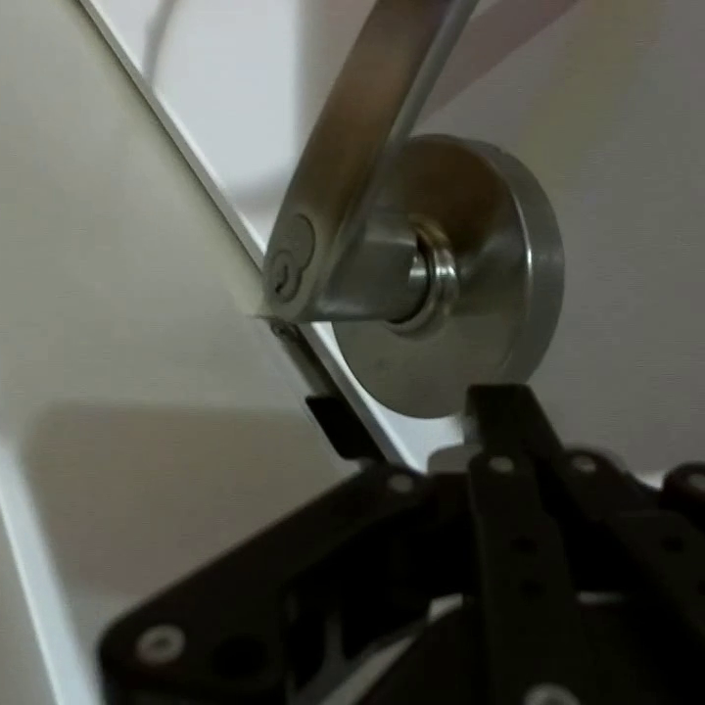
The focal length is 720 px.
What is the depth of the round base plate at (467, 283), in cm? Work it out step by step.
Real span: about 8.7 cm
Edges: (412, 415), (507, 153)
Span in pixels = sqrt((507 - 412)^2 + (415 - 153)^2) = 279 px
Distance = focal length * real span / span in pixels = 720 * 8.7 / 279 = 22.5 cm
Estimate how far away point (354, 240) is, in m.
0.18
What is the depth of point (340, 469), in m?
0.25
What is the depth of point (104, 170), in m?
0.31
